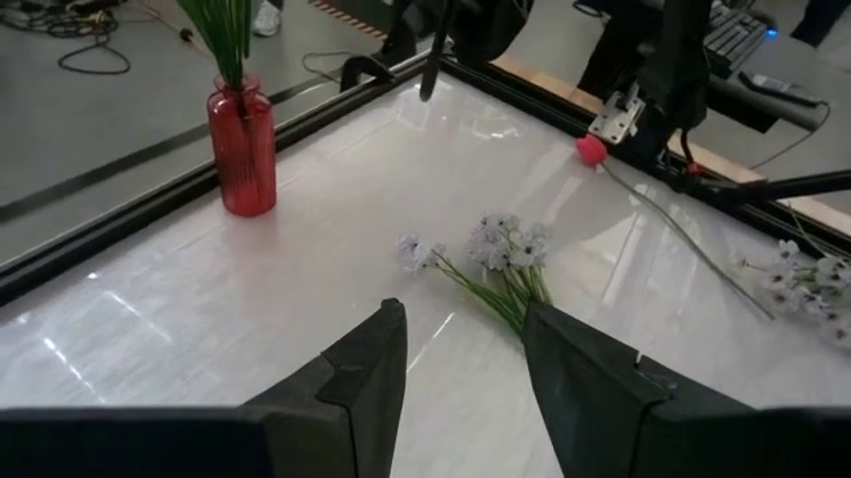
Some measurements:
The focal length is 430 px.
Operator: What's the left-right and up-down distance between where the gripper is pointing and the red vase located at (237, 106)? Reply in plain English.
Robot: Shift 0.164 meters left and 0.041 meters up.
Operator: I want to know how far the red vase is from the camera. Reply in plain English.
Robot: 0.341 meters, roughly.
